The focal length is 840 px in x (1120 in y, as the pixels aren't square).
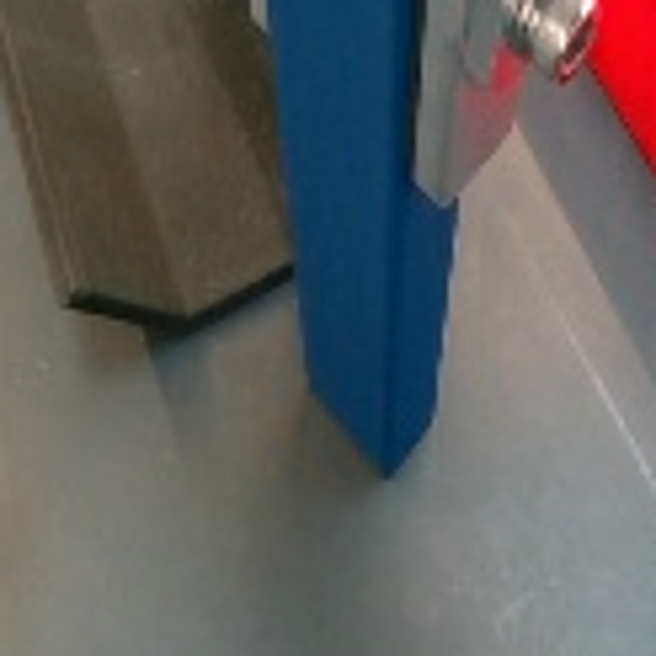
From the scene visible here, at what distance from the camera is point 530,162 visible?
0.27 metres

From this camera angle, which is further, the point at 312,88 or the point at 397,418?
the point at 397,418

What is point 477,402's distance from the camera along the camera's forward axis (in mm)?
237

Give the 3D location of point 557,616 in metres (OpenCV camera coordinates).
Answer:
(0.058, 0.054, 0.216)

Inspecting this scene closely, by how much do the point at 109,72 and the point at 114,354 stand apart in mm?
77

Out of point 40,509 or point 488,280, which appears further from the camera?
point 488,280

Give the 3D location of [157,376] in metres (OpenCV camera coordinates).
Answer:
(-0.049, 0.010, 0.242)

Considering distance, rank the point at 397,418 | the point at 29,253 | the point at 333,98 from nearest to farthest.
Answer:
the point at 333,98 → the point at 397,418 → the point at 29,253

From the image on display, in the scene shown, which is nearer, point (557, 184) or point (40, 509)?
point (40, 509)

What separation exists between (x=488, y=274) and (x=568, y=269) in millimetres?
25

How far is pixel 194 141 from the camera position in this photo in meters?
0.26

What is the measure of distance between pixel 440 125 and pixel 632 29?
153mm

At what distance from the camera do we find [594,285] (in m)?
0.25

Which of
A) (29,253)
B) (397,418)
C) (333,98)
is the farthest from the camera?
(29,253)

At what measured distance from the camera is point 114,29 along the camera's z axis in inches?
11.09

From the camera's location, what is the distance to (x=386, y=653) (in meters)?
0.21

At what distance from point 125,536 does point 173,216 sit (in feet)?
0.24

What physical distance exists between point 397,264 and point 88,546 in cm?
11.0

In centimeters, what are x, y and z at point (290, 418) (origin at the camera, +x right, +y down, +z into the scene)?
(-1.0, 1.9, 23.6)

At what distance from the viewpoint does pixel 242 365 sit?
24.3cm

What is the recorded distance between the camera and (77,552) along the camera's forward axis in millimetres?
224

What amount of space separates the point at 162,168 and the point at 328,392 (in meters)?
0.08

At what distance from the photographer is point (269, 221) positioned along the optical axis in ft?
0.83
